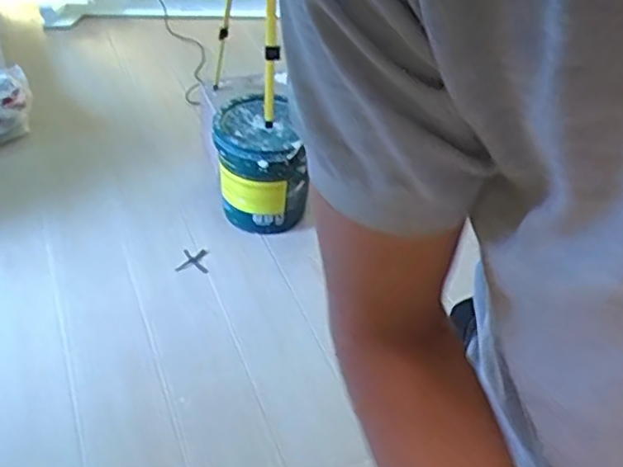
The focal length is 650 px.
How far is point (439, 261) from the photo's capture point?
0.35 metres

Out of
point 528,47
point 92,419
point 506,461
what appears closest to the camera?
point 528,47

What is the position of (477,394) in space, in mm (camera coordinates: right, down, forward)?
(92, 89, 359)

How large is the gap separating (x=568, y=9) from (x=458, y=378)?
0.22 metres

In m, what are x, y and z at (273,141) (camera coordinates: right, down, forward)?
(-0.093, -0.228, 1.613)

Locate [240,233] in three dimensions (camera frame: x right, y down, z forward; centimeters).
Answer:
(-19.5, -0.1, 179.7)

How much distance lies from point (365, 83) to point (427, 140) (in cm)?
3.6

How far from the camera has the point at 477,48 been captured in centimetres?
21.7

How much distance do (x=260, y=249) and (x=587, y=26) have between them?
1.56 metres

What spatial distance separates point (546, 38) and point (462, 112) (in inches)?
1.83

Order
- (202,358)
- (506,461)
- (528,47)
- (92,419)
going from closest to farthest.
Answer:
(528,47) → (506,461) → (92,419) → (202,358)

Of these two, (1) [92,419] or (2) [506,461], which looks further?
(1) [92,419]

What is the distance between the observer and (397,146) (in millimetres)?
259

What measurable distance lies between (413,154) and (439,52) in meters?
0.05

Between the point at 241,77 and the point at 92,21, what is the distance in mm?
793

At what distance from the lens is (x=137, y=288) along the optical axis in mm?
1604

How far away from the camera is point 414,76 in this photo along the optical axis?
23.7 cm

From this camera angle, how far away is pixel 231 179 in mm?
1714

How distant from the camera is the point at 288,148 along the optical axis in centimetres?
163.1

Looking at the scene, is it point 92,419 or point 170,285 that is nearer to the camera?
point 92,419

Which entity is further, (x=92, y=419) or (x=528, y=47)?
(x=92, y=419)

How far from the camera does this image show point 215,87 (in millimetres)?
1851

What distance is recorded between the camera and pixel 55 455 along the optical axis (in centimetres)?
172.6
